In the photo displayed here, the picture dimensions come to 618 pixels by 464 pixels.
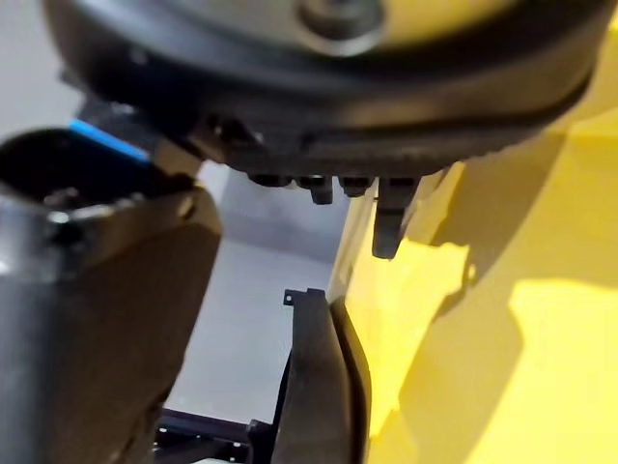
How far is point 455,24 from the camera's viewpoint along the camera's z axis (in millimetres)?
40

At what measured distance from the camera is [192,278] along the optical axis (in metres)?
0.06

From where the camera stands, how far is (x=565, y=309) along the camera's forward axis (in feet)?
0.26

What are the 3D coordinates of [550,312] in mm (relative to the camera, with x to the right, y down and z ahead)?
(66, 21, 83)

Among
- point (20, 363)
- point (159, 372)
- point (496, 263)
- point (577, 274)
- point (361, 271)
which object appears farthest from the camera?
point (361, 271)

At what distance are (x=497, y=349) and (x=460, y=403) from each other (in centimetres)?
2.4

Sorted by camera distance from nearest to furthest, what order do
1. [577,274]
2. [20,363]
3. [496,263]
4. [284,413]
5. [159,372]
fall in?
[20,363]
[159,372]
[577,274]
[496,263]
[284,413]

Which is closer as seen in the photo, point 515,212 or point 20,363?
point 20,363

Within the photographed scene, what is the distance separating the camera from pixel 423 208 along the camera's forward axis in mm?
167

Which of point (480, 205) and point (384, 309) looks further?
point (384, 309)

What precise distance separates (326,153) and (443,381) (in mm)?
98

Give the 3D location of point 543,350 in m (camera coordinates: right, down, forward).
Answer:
(0.062, 0.030, 0.081)

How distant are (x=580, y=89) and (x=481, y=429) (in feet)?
0.31

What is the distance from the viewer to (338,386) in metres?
0.17

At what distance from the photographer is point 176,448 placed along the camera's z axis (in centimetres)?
41.5

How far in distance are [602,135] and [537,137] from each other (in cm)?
1.9

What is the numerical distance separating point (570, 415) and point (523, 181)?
73mm

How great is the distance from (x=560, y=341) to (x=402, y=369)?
7.5 cm

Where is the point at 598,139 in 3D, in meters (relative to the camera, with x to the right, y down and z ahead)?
(0.084, -0.030, 0.086)

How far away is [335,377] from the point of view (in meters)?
0.17

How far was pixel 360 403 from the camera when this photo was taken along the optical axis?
16.5 cm

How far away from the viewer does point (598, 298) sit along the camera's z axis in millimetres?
74

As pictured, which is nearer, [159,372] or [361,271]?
[159,372]
